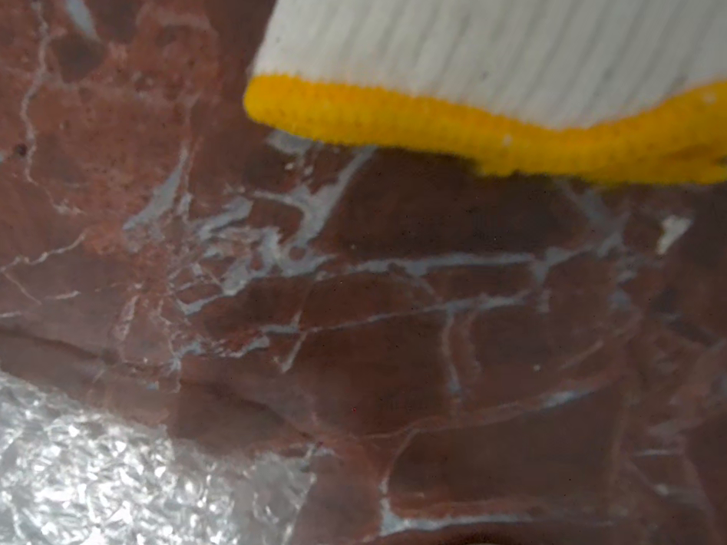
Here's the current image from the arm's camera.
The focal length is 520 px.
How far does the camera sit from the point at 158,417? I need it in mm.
109 mm
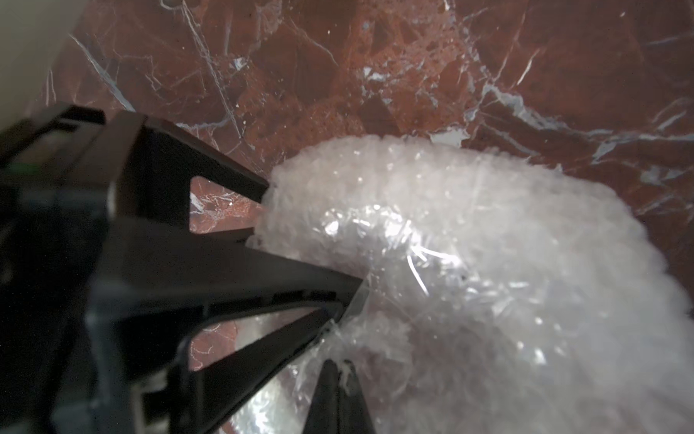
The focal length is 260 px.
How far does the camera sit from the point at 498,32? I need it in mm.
161 mm
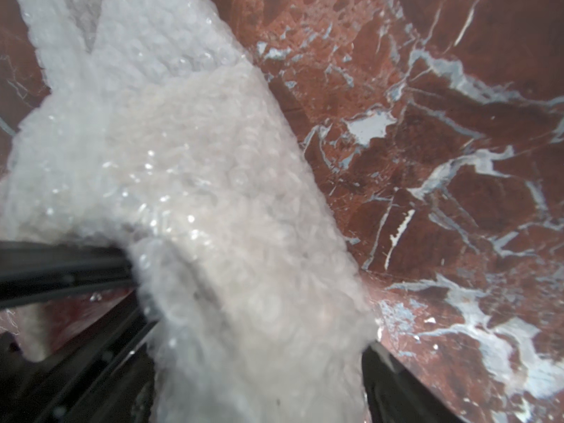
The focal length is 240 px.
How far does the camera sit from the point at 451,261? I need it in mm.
127 mm
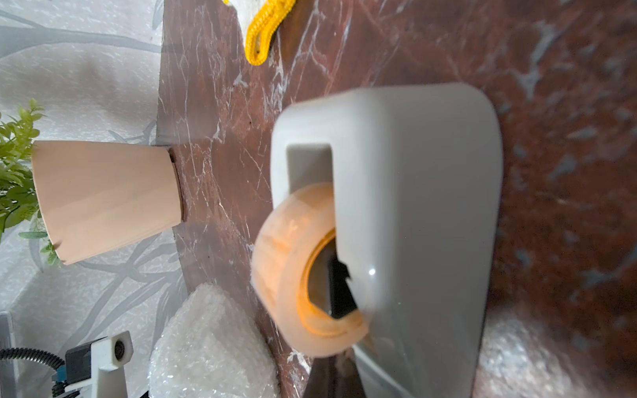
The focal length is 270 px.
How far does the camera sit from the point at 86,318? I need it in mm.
668 mm
